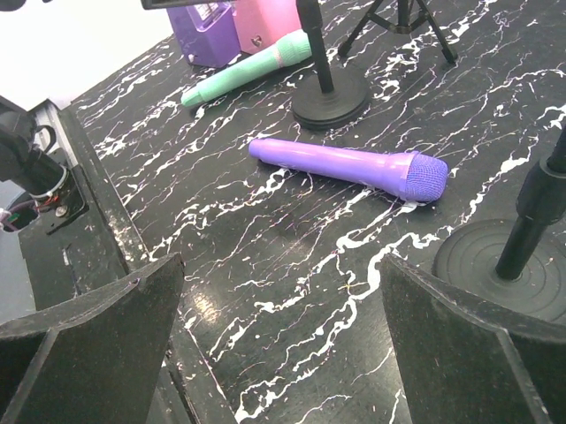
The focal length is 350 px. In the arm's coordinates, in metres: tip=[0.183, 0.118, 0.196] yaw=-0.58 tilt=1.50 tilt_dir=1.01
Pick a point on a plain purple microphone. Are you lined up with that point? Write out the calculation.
Plain purple microphone: pixel (413, 176)
Going straight down, the gripper lands at: (345, 362)
Offset right in the image ≈ 0.086 m
Offset up in the image ≈ 0.147 m
Image right, in the arm's axes = (cos(yaw), sin(yaw)) = (cos(-0.58), sin(-0.58)) = (0.836, -0.548)
Image up, in the arm's axes = (-sin(yaw), cos(yaw)) = (0.548, 0.836)
Move = offset right × image right + offset up × image up = 0.086 × (0.836, -0.548) + 0.147 × (0.548, 0.836) = (0.152, 0.076) m
New position = tip + move = (0.183, 0.118) + (0.152, 0.076) = (0.335, 0.194) m
Length of the move = √(0.152² + 0.076²) = 0.170 m
Lined up (within 0.02 m)? 0.170 ≥ 0.02, so no
